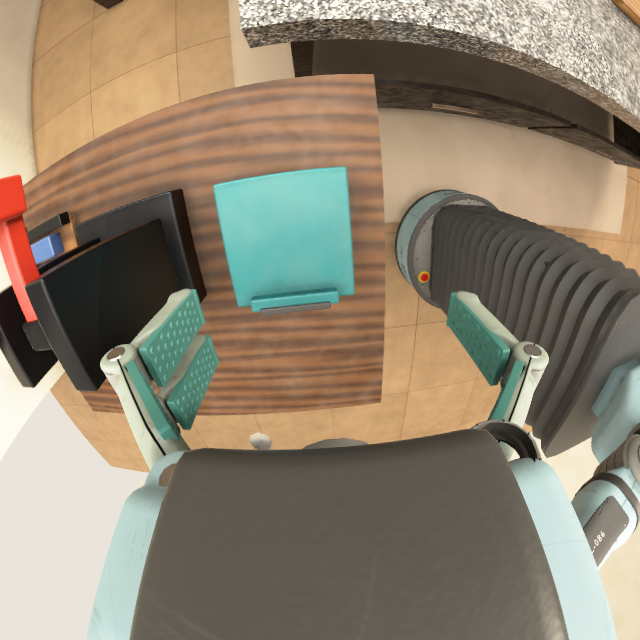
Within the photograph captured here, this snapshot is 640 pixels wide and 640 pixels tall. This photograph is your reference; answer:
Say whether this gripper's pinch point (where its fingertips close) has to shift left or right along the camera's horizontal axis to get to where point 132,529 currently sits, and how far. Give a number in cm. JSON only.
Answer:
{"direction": "left", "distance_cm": 3.4}

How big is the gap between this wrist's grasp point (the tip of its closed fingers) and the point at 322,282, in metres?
0.19

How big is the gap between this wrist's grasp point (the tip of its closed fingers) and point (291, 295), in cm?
18.2

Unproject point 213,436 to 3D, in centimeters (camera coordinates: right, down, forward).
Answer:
(-78.8, 86.2, 186.0)

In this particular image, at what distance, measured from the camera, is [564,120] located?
0.54m

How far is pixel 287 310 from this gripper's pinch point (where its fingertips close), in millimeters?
183

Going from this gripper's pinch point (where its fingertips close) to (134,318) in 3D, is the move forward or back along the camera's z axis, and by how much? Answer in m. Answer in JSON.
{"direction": "forward", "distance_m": 0.104}

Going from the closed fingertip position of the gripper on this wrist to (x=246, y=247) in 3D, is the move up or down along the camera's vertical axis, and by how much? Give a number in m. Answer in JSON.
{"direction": "up", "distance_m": 0.077}

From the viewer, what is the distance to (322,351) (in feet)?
1.49

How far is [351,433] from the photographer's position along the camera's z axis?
1.88 m

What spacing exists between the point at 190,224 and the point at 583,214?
79.53 inches

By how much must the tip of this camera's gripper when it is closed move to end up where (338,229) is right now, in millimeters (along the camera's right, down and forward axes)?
(16, -94, 154)

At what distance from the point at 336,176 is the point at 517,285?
0.50 m

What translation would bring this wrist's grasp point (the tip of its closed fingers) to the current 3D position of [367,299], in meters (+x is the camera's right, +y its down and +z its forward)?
(0.066, -0.029, 0.277)

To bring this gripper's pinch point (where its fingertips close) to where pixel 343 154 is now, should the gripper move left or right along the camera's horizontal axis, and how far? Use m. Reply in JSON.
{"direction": "right", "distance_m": 0.025}

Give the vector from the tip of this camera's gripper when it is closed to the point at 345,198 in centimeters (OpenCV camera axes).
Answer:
(2.2, -12.4, 13.7)

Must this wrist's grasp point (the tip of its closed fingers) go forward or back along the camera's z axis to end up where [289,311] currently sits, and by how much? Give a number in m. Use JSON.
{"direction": "forward", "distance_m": 0.180}

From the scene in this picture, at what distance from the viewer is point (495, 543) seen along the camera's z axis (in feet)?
0.04

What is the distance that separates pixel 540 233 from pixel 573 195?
3.805 ft

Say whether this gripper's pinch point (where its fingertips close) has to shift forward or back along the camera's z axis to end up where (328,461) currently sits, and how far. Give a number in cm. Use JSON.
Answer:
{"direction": "back", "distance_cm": 11.2}
